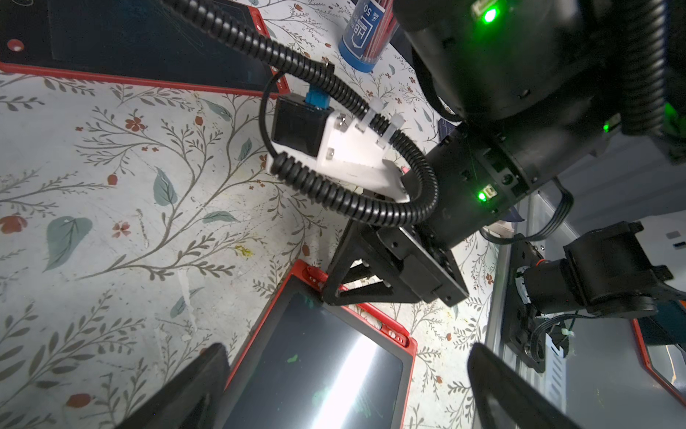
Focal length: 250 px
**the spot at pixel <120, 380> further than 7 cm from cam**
yes

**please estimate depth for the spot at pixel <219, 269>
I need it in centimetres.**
19.0 cm

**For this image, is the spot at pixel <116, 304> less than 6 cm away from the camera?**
no

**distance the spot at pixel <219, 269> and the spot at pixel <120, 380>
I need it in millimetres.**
77 mm

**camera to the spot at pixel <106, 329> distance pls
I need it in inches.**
5.9 in

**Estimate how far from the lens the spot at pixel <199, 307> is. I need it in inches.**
6.9 in

